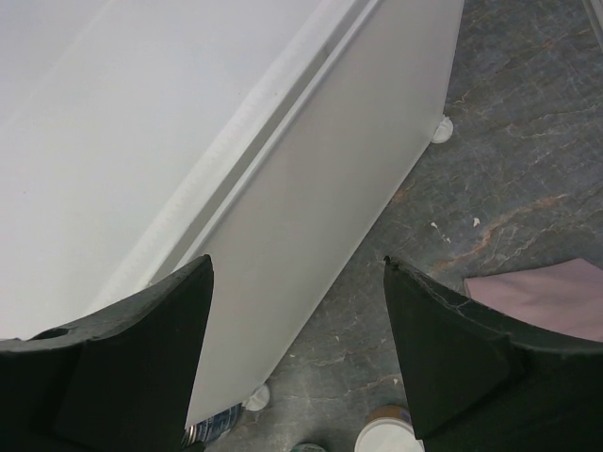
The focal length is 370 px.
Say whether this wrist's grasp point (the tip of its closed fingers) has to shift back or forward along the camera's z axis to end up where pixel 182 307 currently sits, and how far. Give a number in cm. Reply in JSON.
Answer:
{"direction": "back", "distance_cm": 3.7}

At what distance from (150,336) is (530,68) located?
1.789 ft

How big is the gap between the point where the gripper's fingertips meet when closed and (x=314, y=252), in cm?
17.5

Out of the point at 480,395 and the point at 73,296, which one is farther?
the point at 73,296

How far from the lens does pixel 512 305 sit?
0.371 metres

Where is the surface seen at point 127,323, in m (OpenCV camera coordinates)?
(-0.039, 0.022, 0.082)

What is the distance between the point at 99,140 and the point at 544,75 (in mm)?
505

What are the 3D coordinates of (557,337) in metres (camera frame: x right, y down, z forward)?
(0.051, 0.022, 0.073)

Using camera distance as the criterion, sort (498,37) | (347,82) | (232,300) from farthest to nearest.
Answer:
(498,37)
(232,300)
(347,82)

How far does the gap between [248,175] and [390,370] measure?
1.082 feet

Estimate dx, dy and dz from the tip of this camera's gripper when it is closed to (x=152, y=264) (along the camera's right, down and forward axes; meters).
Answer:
(-0.068, 0.000, 0.021)

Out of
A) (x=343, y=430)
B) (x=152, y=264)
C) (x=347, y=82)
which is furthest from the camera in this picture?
(x=343, y=430)

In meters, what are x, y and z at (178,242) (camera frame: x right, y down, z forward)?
(-0.056, 0.007, 0.169)

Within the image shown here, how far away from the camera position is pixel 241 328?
0.913 ft

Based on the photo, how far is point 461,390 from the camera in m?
0.080

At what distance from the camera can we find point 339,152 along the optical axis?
0.810 ft

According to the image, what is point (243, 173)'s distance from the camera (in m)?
0.175

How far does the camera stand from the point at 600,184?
40.7 centimetres

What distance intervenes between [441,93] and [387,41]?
19.0cm

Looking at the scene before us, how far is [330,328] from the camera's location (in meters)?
0.444

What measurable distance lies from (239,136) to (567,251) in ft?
1.306

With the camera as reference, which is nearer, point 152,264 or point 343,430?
point 152,264

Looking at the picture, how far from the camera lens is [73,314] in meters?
0.177

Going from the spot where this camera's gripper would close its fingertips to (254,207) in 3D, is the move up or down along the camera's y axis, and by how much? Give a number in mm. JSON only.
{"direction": "up", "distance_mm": 27}

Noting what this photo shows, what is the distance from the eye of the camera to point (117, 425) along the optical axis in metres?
0.074

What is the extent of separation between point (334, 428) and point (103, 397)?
1.333ft
